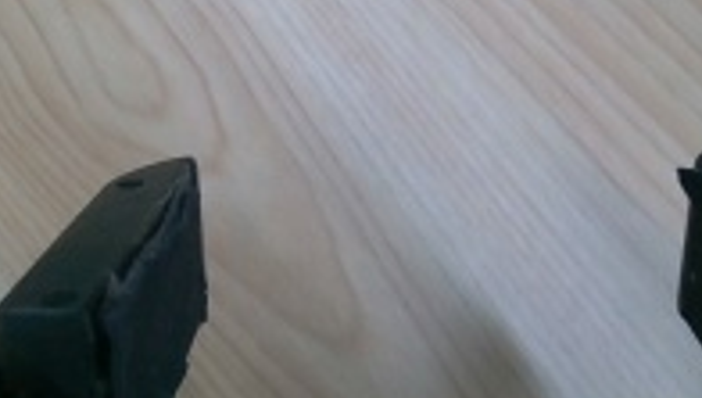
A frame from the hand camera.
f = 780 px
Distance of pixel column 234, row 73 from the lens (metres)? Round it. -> 0.14 metres
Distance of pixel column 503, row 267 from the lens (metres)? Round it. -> 0.13 metres
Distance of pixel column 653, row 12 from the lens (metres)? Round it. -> 0.16 metres
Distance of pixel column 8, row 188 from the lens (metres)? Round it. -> 0.13 metres
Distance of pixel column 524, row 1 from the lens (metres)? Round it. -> 0.15 metres
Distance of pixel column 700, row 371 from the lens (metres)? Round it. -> 0.13 metres
